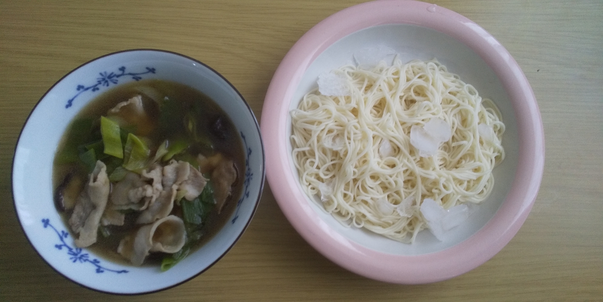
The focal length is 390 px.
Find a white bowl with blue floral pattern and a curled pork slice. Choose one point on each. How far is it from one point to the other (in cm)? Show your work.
White bowl with blue floral pattern: pixel (48, 142), depth ≈ 23.8 cm
Curled pork slice: pixel (90, 206), depth ≈ 24.3 cm
Offset in the image plane ≈ 4.7 cm
Depth offset = 24.3 - 23.8 = 0.5 cm
Distance = sqrt(offset in the image plane^2 + depth offset^2) = sqrt(4.7^2 + 0.5^2) = 4.7 cm
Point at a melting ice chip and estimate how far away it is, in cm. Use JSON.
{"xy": [442, 216], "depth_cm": 29.1}
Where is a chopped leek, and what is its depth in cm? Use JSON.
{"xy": [111, 137], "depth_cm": 24.6}
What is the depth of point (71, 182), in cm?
24.8
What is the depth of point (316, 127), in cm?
30.3
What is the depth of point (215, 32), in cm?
30.9
